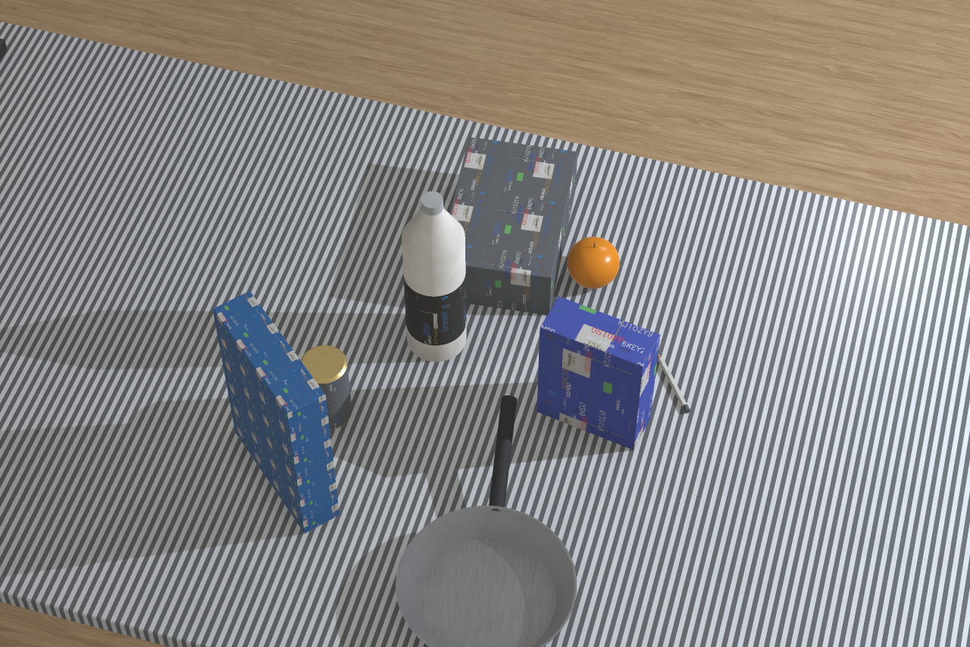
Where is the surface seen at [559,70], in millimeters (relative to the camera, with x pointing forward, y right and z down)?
(4047, 156, -528)

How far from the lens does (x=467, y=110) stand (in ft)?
13.050

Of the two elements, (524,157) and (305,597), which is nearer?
(305,597)

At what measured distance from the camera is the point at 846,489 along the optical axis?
8.852 ft

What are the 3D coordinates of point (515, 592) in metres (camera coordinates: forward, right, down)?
(2.595, 0.041, 0.360)

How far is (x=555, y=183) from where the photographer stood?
292.2 centimetres

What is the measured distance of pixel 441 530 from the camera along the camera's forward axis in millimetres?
2623

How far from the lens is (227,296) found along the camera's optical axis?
114.40 inches

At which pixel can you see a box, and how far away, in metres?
(514, 221), 2.876 metres

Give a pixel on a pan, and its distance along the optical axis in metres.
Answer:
[487,570], 2.615 metres

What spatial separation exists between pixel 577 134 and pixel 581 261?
43.81 inches

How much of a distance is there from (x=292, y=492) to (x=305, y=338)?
0.328 metres

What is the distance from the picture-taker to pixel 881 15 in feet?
13.606

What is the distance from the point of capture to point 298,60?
13.341ft

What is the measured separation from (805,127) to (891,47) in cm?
30.8

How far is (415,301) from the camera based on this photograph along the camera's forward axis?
2.733 m

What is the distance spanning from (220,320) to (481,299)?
0.498 m

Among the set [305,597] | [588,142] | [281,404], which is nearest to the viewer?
[281,404]

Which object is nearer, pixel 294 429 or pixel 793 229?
pixel 294 429
